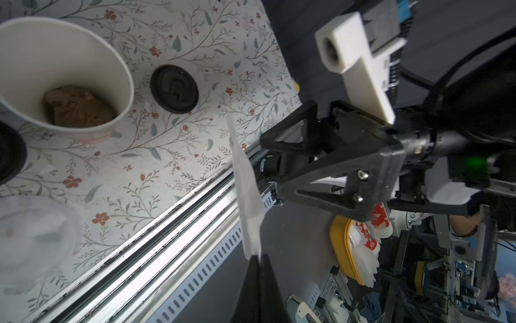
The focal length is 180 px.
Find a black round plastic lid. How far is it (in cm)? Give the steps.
Location: (174, 90)
Opposite edges: (160, 105), (187, 72)
Span in pixels = sqrt((187 - 160)^2 + (105 - 72)^2) = 43 px
True span ≈ 8.3 cm
Depth = focal length * true span / span in pixels = 180 * 8.3 / 43 = 34.7 cm
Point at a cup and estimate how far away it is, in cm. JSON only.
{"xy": [52, 54], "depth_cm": 16.9}
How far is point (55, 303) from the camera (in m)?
0.247
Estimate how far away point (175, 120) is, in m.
0.362
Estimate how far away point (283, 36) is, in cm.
59.8
